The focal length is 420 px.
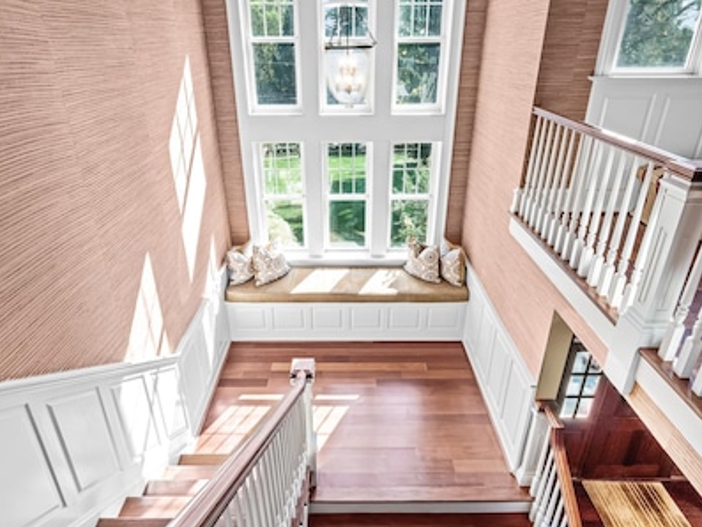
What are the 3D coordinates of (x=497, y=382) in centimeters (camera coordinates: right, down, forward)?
(130, 103, 392)

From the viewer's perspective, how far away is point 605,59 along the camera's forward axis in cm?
283

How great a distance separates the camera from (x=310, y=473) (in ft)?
10.6

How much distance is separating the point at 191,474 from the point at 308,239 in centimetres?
277

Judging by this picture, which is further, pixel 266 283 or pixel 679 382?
pixel 266 283

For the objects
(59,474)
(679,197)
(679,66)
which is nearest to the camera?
(679,197)

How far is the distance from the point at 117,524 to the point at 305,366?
1168 millimetres

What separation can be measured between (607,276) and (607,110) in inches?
60.8

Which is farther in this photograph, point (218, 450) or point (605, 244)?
point (218, 450)

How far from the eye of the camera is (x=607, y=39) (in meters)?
2.76

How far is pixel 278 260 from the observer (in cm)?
486

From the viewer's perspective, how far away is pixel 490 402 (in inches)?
161

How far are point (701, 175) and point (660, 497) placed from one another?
403 cm

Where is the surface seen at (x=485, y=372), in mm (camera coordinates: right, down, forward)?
(1287, 1012, 4236)

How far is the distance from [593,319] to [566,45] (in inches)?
72.7

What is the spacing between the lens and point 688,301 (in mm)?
1647

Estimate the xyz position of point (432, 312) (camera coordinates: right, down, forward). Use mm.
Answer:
(896, 505, 4800)

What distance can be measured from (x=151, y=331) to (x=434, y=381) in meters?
2.83

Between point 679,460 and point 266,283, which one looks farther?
point 266,283

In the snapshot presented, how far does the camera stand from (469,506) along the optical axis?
3.39 metres

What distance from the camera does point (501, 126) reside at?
3538mm

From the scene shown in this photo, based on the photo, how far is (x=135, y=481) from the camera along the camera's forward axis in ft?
8.28

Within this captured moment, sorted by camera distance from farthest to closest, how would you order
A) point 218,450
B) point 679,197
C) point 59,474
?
point 218,450
point 59,474
point 679,197
